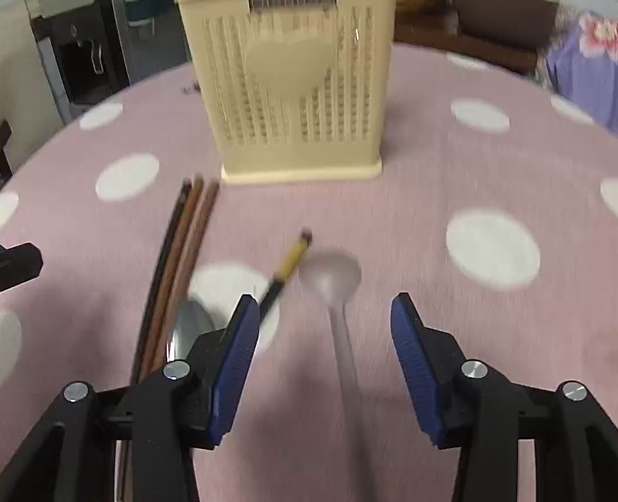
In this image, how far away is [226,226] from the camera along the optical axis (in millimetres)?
251

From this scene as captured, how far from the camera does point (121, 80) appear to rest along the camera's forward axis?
2.483 ft

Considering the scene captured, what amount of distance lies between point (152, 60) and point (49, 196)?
0.721 metres

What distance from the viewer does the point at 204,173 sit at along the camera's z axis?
0.297 meters

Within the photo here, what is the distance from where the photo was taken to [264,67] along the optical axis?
0.675ft

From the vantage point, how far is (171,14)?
795 mm

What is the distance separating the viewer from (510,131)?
1.045 feet

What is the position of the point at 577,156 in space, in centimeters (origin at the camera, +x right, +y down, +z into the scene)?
(28.4, -9.2, 28.5)

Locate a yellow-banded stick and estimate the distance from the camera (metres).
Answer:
(288, 267), 0.218 metres

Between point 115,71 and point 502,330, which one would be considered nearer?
point 502,330

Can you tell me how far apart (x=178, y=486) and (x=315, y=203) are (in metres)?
0.227

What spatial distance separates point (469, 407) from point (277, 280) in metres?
0.154

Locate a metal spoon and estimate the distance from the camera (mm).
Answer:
(184, 333), 173 mm

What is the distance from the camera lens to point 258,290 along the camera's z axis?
0.702 feet

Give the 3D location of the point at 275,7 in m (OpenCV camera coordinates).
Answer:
(-0.022, -0.144, 0.174)

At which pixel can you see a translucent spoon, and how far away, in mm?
[334, 284], 212 mm

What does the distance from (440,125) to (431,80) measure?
126 millimetres

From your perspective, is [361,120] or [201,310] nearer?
[201,310]

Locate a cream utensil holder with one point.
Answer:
(296, 77)

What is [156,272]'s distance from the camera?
0.221 metres

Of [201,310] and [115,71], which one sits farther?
[115,71]

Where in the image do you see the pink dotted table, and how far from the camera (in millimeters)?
(440, 163), 285 millimeters
